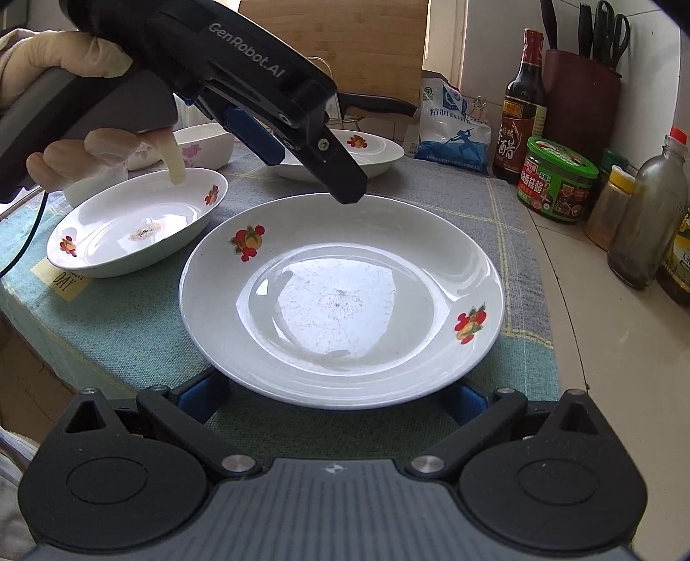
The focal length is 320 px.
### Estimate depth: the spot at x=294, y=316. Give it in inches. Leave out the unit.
7

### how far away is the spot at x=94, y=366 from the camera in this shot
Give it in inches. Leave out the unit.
6

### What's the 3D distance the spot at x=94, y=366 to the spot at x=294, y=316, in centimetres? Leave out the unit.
13

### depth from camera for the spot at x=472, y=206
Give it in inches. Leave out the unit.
12

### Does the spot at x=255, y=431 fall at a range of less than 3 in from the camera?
No.

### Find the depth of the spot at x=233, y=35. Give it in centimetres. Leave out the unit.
8

